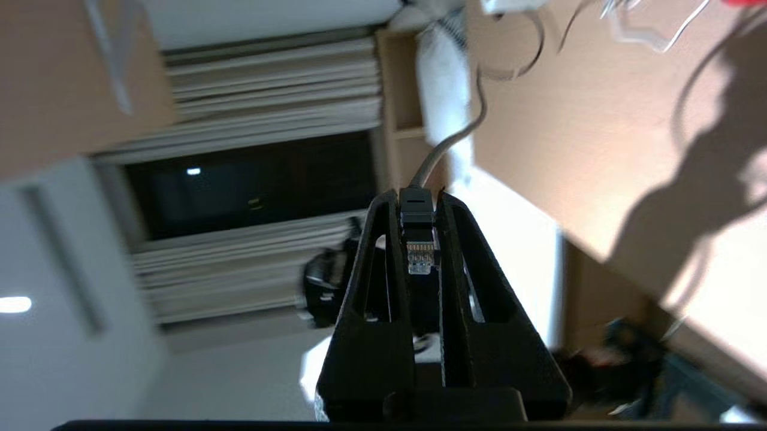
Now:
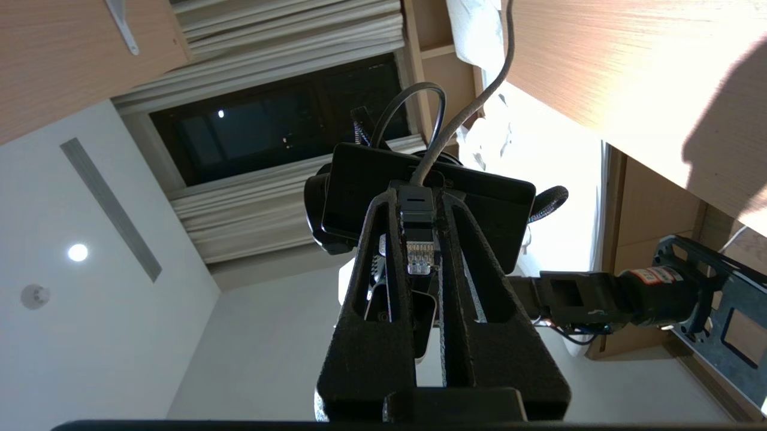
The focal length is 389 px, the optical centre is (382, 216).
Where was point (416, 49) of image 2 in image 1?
[391, 128]
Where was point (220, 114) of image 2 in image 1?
[194, 171]
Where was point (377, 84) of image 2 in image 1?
[350, 157]
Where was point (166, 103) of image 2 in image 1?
[143, 157]
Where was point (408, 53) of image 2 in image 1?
[384, 131]
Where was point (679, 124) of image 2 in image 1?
[615, 215]
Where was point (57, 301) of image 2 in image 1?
out of view
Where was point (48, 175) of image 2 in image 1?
[1, 220]
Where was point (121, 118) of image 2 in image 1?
[94, 168]
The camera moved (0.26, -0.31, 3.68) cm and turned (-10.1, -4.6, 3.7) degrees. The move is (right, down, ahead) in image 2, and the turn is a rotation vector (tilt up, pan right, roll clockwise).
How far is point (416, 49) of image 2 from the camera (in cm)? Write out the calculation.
Match in image 1: (391, 128)
Lens distortion: small
With the camera's turn undone = (391, 128) rotated by (10.1, 4.6, -3.7) degrees = (415, 50)
Shift in x = 415 - 416 = -1 px, too small to triangulate
Depth ≈ 218.3 cm
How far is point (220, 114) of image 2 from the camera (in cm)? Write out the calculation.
Match in image 1: (194, 171)
Lens distortion: small
With the camera's turn undone = (194, 171) rotated by (10.1, 4.6, -3.7) degrees = (221, 114)
Shift in x = 221 - 220 = 1 px, too small to triangulate
Depth ≈ 266.9 cm
